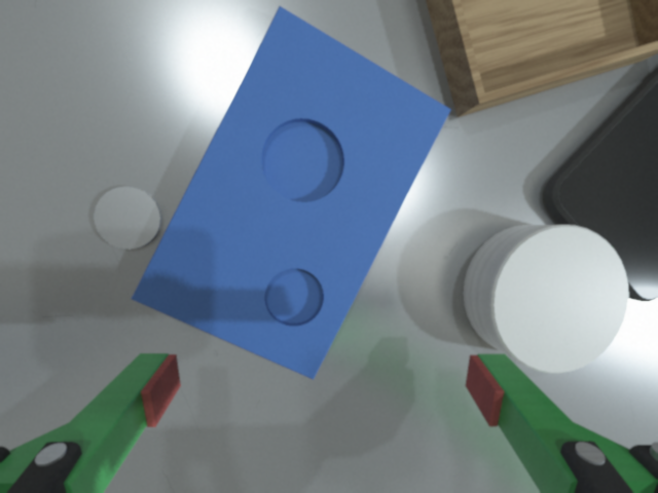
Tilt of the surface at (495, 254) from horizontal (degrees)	90 degrees
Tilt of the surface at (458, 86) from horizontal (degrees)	90 degrees
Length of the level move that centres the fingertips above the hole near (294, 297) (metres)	0.017 m
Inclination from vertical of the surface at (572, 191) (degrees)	90 degrees
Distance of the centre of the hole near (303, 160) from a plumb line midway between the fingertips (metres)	0.069 m
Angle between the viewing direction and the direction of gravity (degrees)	8 degrees
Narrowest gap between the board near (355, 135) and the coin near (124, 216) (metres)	0.004 m
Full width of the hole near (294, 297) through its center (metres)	0.023 m
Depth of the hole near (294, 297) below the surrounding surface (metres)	0.004 m
